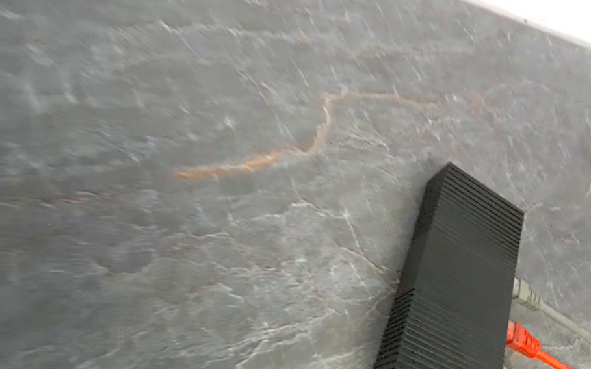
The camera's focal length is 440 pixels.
How far off is the small ribbed black switch located at column 450, row 301 from whoever took this picture?
=> Approx. 22.6 cm.
How far off is the red plug located at column 522, row 340 from whoever took this picture?
=> Approx. 23.8 cm.
How far off is the point at column 585, row 199 from whoever took this picture?
=> Approx. 34.1 cm.
